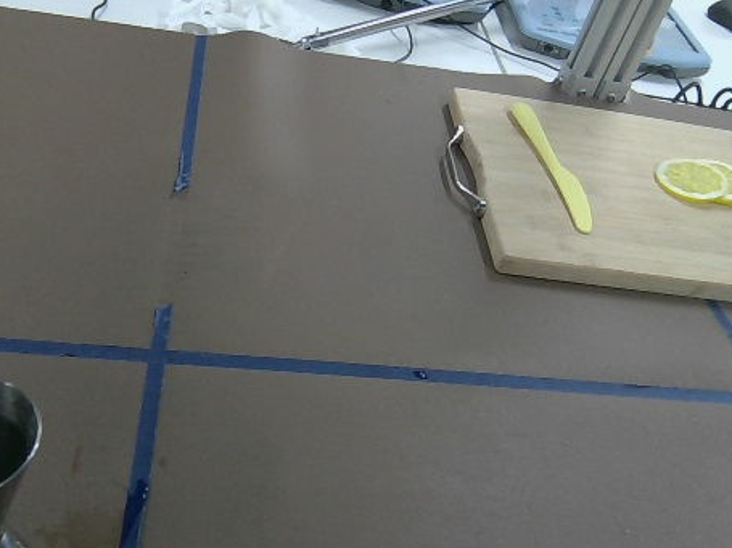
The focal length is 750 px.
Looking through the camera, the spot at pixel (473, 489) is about sixteen inches away.
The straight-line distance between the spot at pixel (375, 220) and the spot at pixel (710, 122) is seventeen inches.
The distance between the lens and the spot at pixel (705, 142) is twenty-nine inches.
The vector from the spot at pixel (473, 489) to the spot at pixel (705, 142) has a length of nineteen inches.
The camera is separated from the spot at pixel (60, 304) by seventeen inches.
